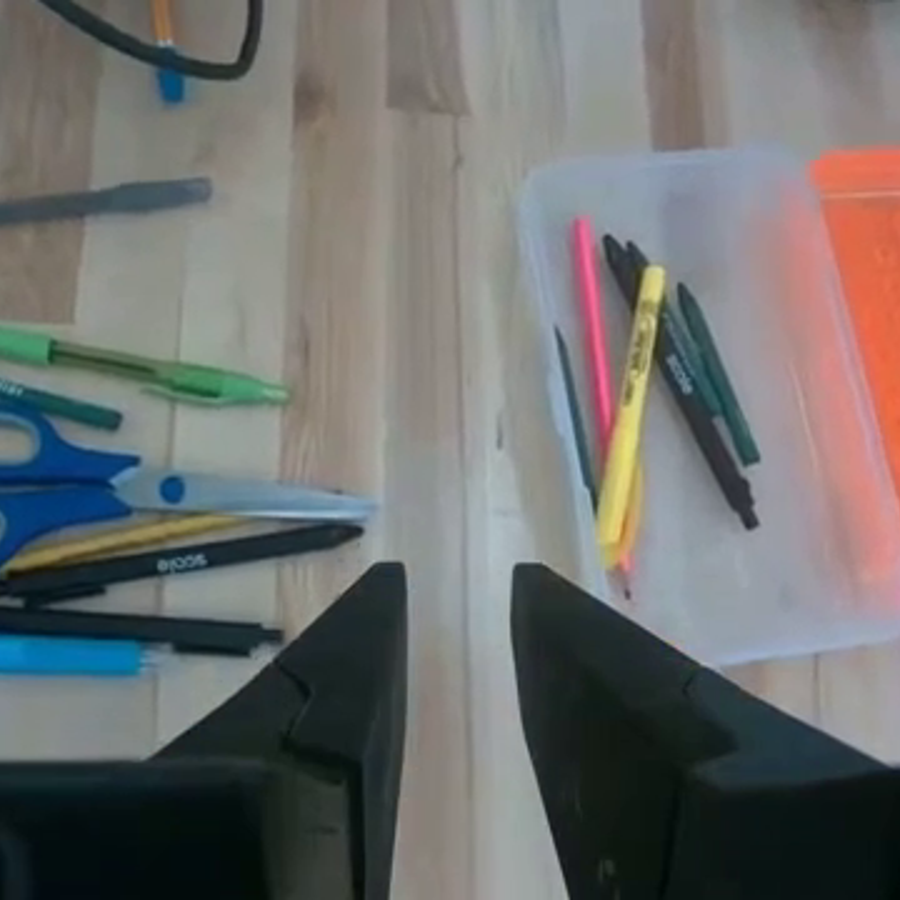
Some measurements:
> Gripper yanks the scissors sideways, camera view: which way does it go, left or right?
Right.
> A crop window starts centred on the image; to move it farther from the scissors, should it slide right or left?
Right.
